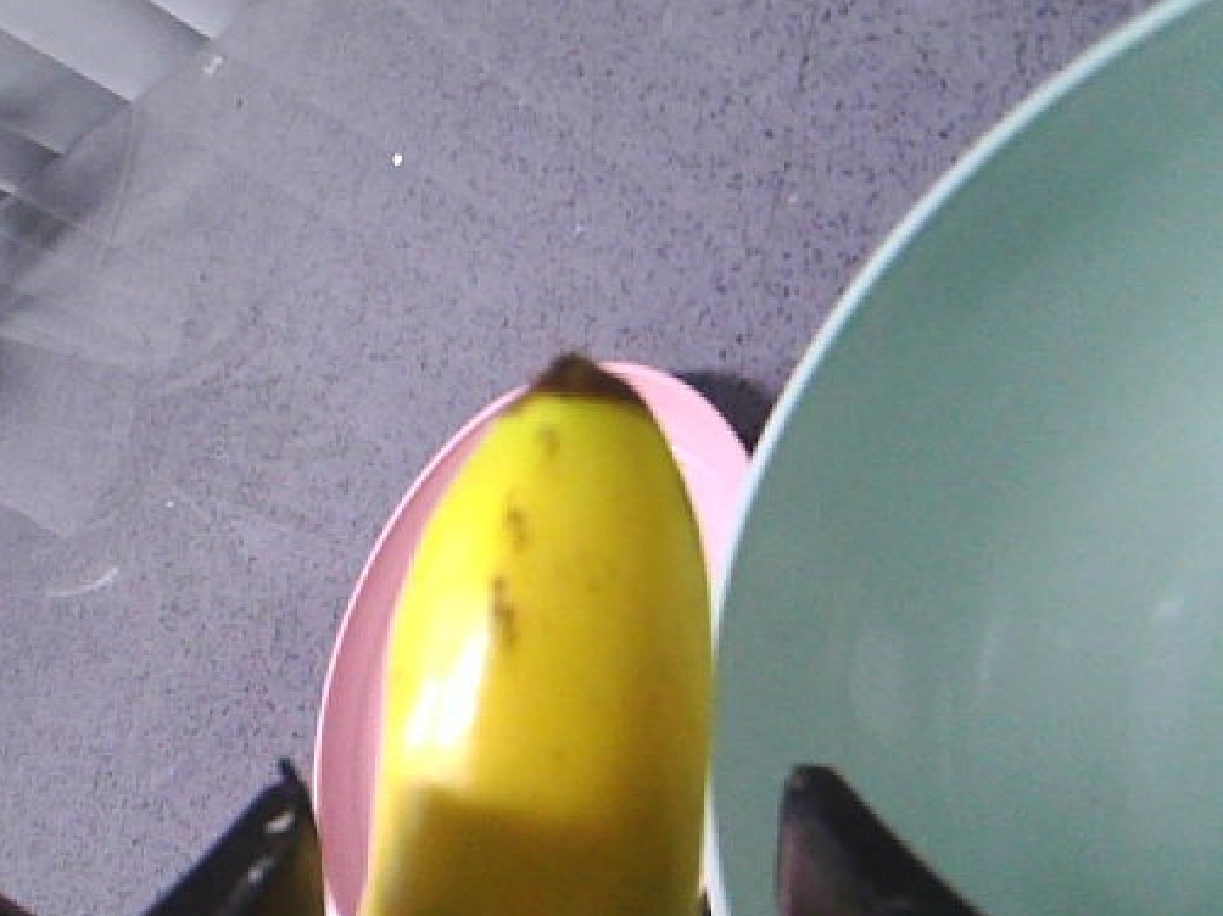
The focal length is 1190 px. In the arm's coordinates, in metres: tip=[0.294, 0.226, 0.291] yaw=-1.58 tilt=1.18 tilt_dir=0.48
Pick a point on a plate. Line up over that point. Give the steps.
Plate: at (712, 461)
Where the gripper would land: (538, 858)
Gap right in the picture: about -0.073 m, ignoring height (the point only appears right of the landing spot because of the viewpoint)
Gap up in the picture: about 0.158 m
Picture right, in the arm's axes = (cos(yaw), sin(yaw)) = (cos(-1.58), sin(-1.58)) = (-0.009, -1.000)
Picture up, in the arm's axes = (-sin(yaw), cos(yaw)) = (1.000, -0.009)
Move = gap right * picture right + gap up * picture up = -0.073 * (-0.009, -1.000) + 0.158 * (1.000, -0.009) = (0.159, 0.072) m
Goal = tip + move = (0.294, 0.226) + (0.159, 0.072) = (0.453, 0.298) m
Length of the move = sqrt(0.159^2 + 0.072^2) = 0.175 m
Lined up before the move (within 0.02 m)? 0.175 >= 0.02, so no
